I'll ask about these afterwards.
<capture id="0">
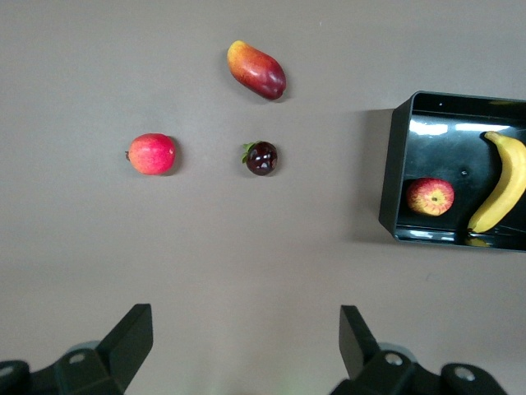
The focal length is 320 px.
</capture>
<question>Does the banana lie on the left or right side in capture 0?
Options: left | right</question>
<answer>right</answer>
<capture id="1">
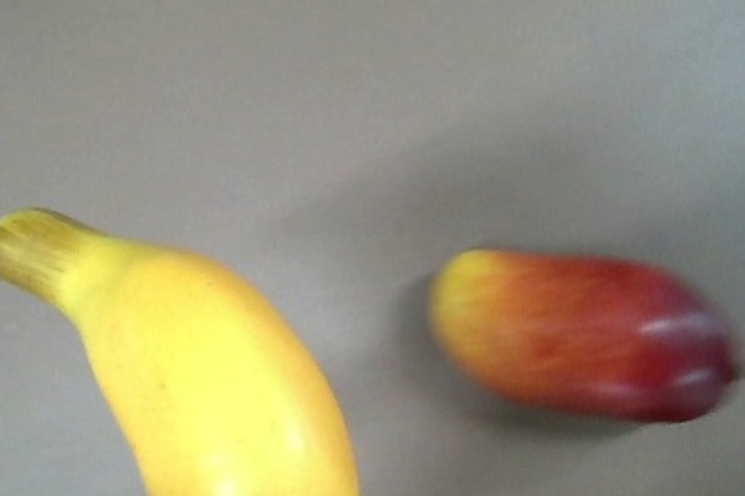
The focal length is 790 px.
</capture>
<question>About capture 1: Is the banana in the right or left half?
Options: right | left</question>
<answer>left</answer>
